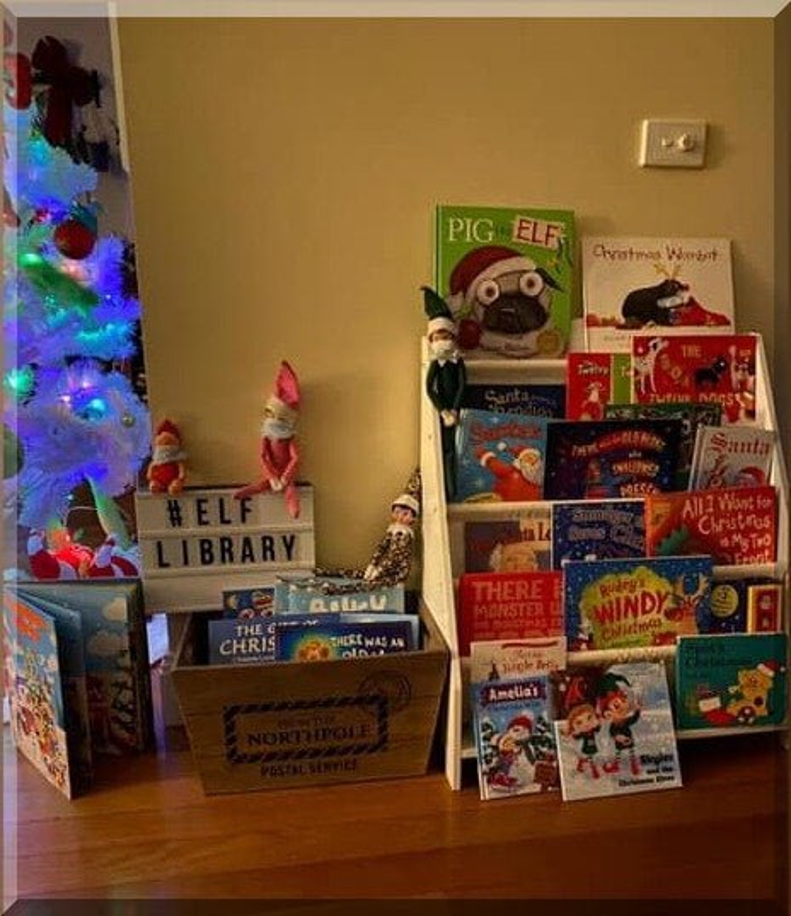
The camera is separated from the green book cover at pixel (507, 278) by 227.5 cm.
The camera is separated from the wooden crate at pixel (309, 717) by 209.1 cm.
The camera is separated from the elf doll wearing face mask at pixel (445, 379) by 219.5 cm.
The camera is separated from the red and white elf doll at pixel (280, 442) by 227.0 cm.
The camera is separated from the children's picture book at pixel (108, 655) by 219.0 cm.
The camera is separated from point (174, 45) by 218.4 cm.
